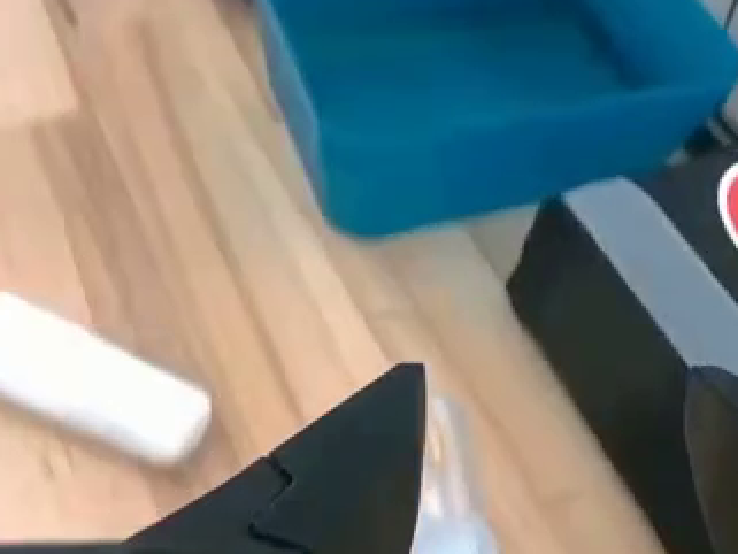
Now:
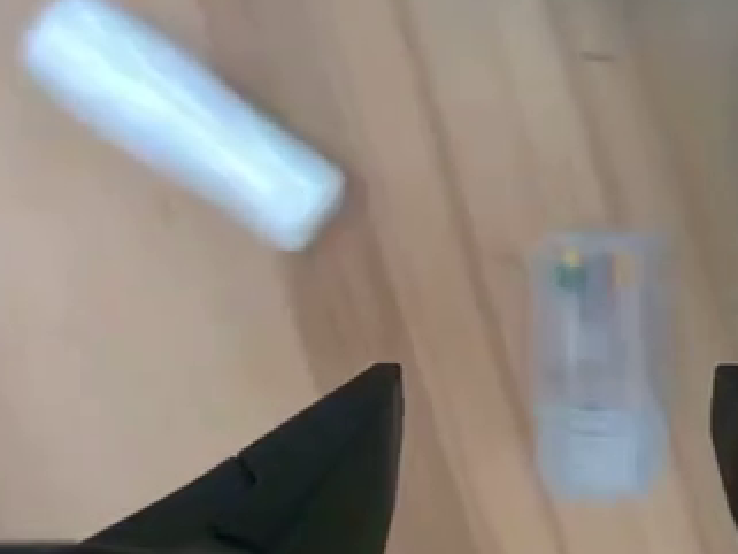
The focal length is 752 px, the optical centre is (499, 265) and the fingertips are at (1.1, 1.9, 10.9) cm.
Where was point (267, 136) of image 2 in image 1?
[144, 369]
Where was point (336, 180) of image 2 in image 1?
[204, 399]
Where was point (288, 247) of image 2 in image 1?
[164, 458]
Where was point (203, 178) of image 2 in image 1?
[96, 400]
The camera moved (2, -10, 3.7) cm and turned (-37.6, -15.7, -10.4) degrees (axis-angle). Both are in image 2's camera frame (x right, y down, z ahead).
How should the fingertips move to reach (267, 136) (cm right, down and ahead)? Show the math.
Same point in image 1: (144, 369)
Lens distortion: small
Corrected for the turn = (144, 369) rotated by (37.6, 15.7, 10.4) degrees = (377, -206)
Parallax in y = -206 - 136 = -342 px
Pixels from centre = -206 - 265 = -471 px
Depth = (focal length * move down - pixels from centre * move ahead) / parallax = (752 * (-10) - (-471) * 3.7) / (-342) = (-7520 - (-1742.7)) / (-342) = -5777.3 / (-342) = 16.9 cm
Right of the camera = (x - centre x) * depth / focal length = (267 - 499) * 16.9 / 752 = -5.2 cm
Down from the camera = (y - centre y) * depth / focal length = (136 - 265) * 16.9 / 752 = -2.9 cm
From the fingertips = (right, down, depth) - fingertips = (-5.2, -2.9, 16.9) - (1.1, 1.9, 10.9) = (-6.3, -4.8, 6.0) cm
Is that point where the fingertips would close? no
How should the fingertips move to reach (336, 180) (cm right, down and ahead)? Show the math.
Same point in image 1: (204, 399)
Lens distortion: small
Corrected for the turn = (204, 399) rotated by (37.6, 15.7, 10.4) degrees = (436, -161)
Parallax in y = -161 - 180 = -341 px
Pixels from centre = -161 - 265 = -426 px
Depth = (focal length * move down - pixels from centre * move ahead) / parallax = (752 * (-10) - (-426) * 3.7) / (-341) = (-7520 - (-1576.2)) / (-341) = -5943.8 / (-341) = 17.4 cm
Right of the camera = (x - centre x) * depth / focal length = (336 - 499) * 17.4 / 752 = -3.8 cm
Down from the camera = (y - centre y) * depth / focal length = (180 - 265) * 17.4 / 752 = -2.0 cm
From the fingertips = (right, down, depth) - fingertips = (-3.8, -2.0, 17.4) - (1.1, 1.9, 10.9) = (-4.9, -3.9, 6.5) cm
Is that point where the fingertips would close? no
